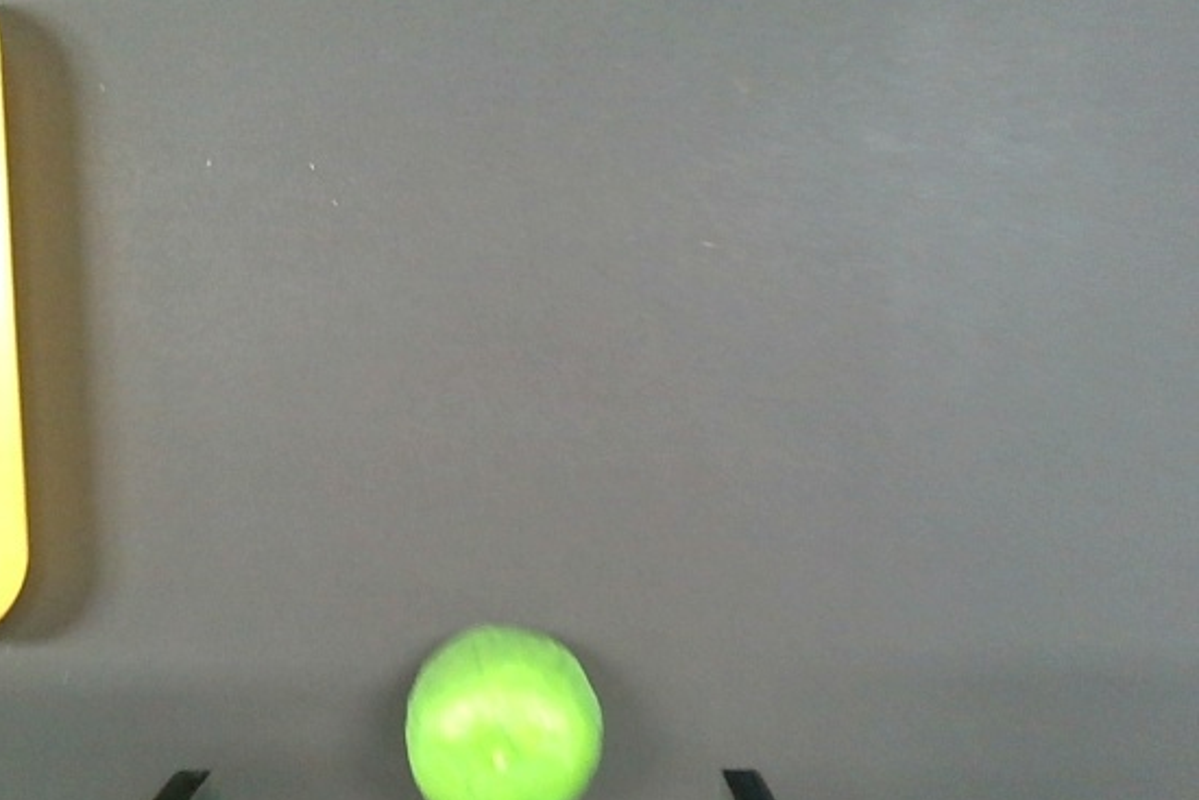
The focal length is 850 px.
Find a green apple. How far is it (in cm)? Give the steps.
Location: (504, 726)
Edges: (406, 731), (600, 731)
Size in the image = 600 - 406 = 194 px
Physical size ≈ 7.1 cm
Distance from the camera = focal length * physical size / size in the image = 850 * 7.1 / 194 = 31.1 cm
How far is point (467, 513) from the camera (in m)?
0.352
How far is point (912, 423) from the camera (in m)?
0.346
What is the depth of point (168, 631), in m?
0.358
